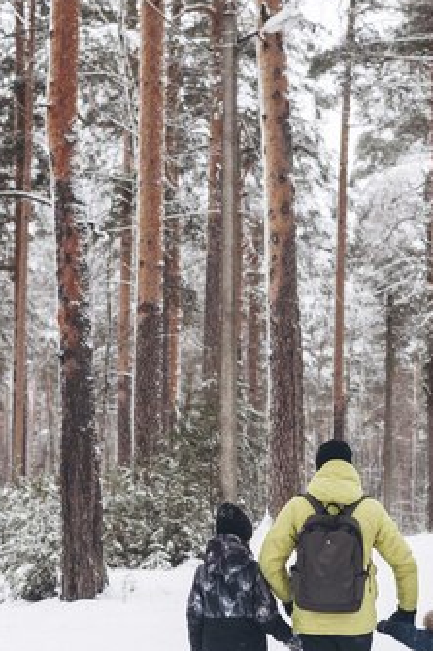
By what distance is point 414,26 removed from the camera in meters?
18.6

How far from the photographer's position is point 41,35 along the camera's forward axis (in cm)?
2154

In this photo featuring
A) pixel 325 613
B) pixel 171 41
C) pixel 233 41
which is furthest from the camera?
pixel 171 41

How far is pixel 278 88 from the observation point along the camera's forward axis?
37.2 ft

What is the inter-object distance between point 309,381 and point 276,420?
30078 millimetres

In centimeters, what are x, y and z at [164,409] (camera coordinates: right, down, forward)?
(-104, 168, 1993)

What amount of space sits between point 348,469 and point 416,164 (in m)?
18.3

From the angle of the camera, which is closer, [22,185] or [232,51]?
[232,51]

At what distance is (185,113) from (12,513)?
474 inches

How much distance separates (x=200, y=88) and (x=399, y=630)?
18.3m

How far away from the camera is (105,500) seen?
42.3 feet

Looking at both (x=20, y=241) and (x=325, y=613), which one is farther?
(x=20, y=241)

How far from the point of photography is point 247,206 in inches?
1019

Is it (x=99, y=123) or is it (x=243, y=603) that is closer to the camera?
(x=243, y=603)

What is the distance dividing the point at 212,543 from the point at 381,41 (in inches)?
432

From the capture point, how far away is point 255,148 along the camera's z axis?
21433 mm

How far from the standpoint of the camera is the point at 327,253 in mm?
29508

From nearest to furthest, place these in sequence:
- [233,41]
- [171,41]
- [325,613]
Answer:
1. [325,613]
2. [233,41]
3. [171,41]

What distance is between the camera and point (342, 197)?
23686 millimetres

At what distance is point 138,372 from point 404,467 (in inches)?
1943

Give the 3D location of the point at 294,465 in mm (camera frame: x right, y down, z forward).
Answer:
(864, 1557, 10928)

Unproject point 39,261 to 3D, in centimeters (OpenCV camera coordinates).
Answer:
(-687, -248, 3941)

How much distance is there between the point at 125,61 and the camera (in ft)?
58.5
